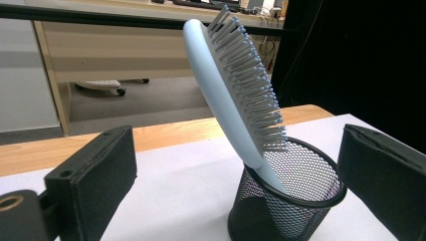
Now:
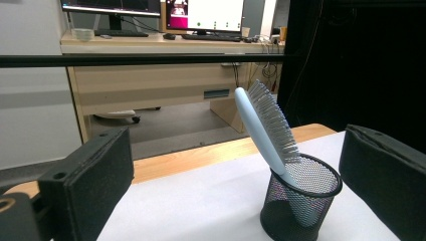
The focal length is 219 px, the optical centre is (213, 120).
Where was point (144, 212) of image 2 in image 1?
hidden
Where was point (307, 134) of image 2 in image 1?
[301, 115]
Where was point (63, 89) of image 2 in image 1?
[31, 51]
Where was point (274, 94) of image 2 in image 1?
[269, 74]
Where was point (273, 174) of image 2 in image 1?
[246, 168]
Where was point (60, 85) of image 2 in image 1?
[27, 46]
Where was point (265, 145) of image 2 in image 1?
[229, 120]
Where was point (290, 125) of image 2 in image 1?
[284, 107]
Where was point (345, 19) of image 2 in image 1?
out of view
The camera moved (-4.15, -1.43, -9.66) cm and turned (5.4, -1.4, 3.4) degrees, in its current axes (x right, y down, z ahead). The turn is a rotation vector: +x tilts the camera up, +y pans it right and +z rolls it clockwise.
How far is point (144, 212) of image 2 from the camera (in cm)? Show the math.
Same point in image 1: hidden, so can't triangulate
Depth ≈ 32.5 cm
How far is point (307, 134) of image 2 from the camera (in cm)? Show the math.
Same point in image 1: (301, 115)
Lens distortion: small
Corrected for the turn = (301, 115) rotated by (-5.4, 1.4, -3.4) degrees = (308, 130)
Shift in y = 130 - 134 = -4 px, too small to triangulate
Depth ≈ 63.3 cm
